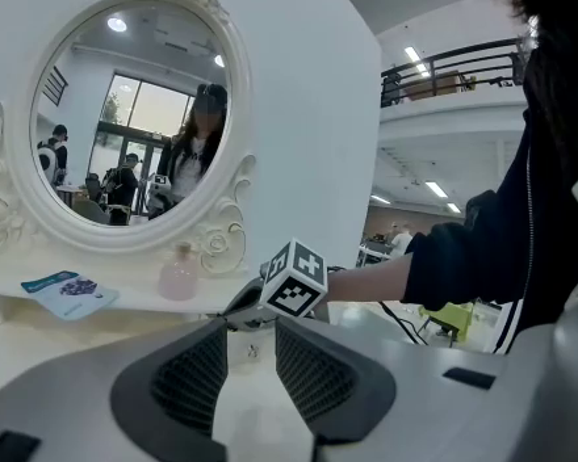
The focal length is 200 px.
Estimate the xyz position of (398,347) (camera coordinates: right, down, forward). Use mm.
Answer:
(47, 49, 74)

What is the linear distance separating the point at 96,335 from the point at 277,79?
29.56 inches

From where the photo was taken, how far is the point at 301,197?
2.015 feet

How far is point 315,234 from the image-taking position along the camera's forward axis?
688mm

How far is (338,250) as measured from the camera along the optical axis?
79.0cm

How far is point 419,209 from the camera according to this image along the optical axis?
5085mm

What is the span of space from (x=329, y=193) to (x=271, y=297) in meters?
0.519

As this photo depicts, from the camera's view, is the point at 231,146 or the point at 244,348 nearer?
the point at 244,348

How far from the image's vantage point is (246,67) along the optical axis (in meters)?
0.386

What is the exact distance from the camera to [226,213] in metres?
0.449

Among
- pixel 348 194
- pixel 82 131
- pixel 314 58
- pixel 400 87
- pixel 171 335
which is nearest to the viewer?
pixel 171 335

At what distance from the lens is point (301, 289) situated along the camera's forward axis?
0.244 meters

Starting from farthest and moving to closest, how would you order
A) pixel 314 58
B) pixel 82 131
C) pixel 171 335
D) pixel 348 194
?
pixel 348 194 → pixel 314 58 → pixel 82 131 → pixel 171 335

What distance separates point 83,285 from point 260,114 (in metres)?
0.556

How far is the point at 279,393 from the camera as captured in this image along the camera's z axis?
0.292 meters

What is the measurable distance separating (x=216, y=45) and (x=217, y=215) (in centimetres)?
43.4

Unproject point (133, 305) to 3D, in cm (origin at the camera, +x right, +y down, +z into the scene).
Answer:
(-26.0, 13.3, 26.6)

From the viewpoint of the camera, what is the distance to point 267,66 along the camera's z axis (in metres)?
0.445

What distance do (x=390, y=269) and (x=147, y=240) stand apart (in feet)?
1.495

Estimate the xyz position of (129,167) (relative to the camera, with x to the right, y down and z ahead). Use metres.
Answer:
(-0.339, -0.137, 0.330)

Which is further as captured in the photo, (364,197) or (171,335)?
(364,197)

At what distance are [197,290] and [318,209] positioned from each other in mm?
457
